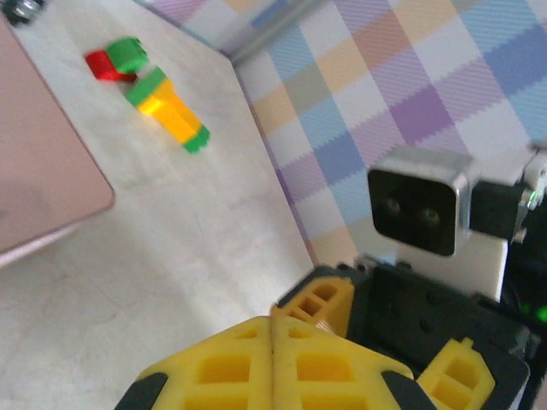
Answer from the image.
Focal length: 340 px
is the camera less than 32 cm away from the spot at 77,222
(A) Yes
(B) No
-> (A)
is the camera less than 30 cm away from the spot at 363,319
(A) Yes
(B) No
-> (A)
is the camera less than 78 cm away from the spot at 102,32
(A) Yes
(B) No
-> (A)
